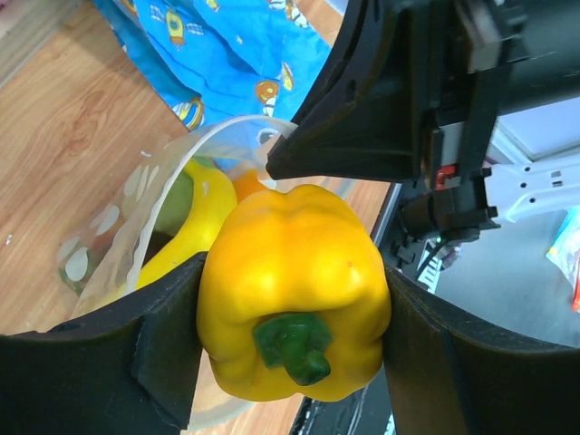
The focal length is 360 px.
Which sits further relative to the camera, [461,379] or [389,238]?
[389,238]

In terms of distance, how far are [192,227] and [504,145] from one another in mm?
675

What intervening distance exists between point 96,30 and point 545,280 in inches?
32.29

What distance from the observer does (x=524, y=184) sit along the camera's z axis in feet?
1.240

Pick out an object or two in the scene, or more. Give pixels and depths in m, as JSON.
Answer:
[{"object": "banana", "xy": [198, 222], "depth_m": 0.242}]

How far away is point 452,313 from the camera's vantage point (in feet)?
0.291

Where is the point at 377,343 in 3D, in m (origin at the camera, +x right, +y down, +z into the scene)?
(0.027, 0.041, 0.118)

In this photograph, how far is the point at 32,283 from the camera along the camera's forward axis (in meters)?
0.328

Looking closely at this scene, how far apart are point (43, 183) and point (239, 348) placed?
0.340 metres

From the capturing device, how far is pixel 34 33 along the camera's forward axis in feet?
1.140

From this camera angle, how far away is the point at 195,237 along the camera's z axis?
237 mm

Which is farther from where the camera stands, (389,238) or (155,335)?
(389,238)

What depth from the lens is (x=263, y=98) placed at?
0.455 m

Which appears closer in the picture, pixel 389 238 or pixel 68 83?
pixel 68 83

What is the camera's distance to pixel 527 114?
2.171ft

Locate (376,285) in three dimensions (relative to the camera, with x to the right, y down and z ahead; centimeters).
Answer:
(2.5, 2.0, 10.7)

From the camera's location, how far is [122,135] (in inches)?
15.24

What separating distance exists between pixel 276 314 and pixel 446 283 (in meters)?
0.515
